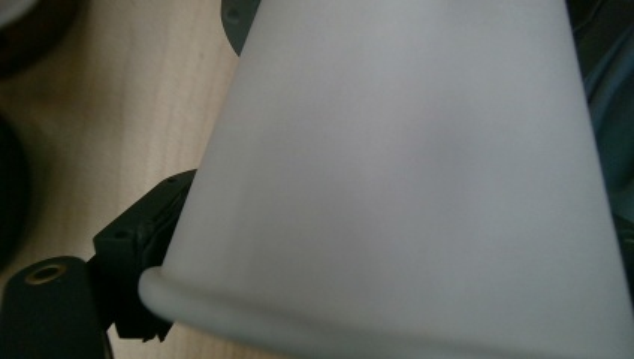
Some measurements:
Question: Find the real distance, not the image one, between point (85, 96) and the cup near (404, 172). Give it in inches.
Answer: 6.1 inches.

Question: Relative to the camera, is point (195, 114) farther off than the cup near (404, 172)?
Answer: Yes.

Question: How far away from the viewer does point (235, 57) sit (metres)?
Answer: 0.168 metres.

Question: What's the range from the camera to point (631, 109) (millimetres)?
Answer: 196 millimetres.

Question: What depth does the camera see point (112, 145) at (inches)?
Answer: 5.9 inches.

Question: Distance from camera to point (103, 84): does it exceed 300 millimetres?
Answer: No.

